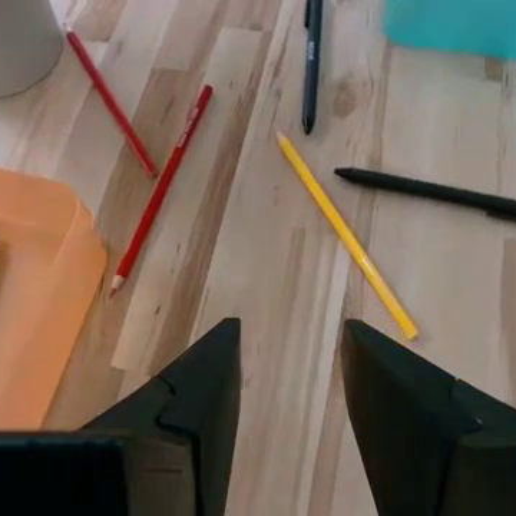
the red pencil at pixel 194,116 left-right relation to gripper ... left
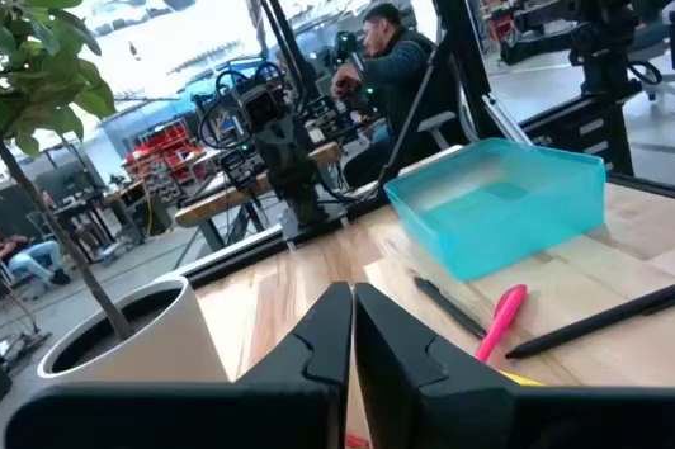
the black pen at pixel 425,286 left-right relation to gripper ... right
